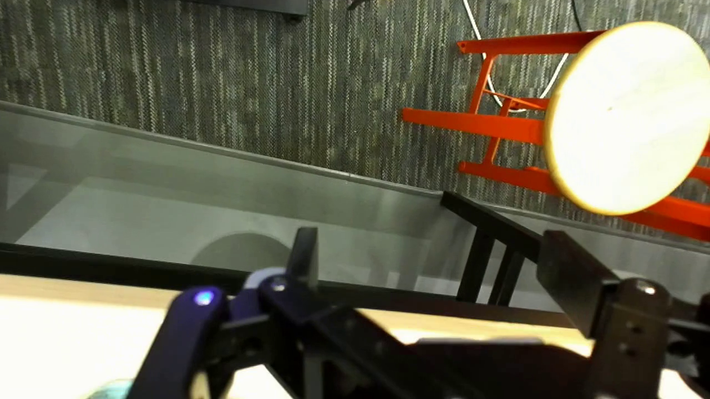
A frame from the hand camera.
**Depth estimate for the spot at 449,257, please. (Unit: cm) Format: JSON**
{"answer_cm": 146.5}

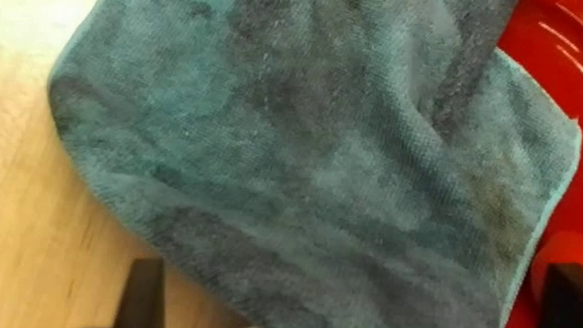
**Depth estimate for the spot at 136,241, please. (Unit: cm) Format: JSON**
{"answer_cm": 30.7}

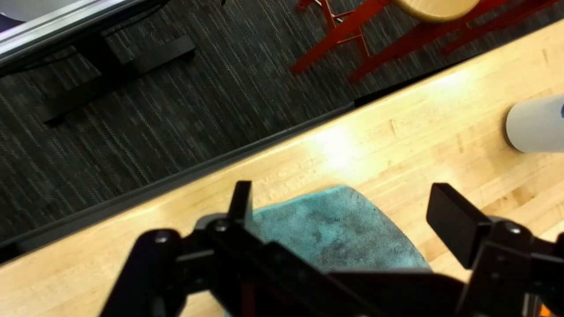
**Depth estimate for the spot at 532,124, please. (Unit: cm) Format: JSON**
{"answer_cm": 39.3}

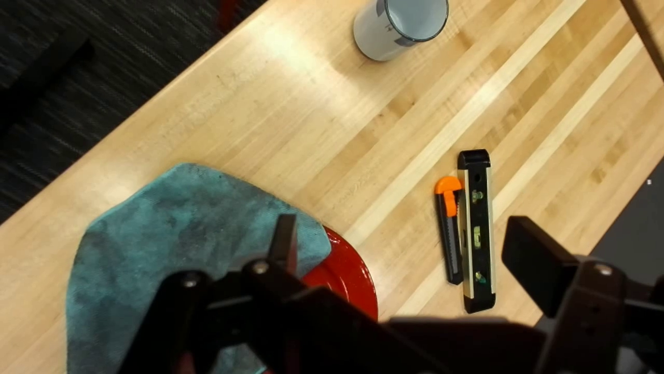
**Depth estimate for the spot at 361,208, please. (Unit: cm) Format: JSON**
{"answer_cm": 48.0}

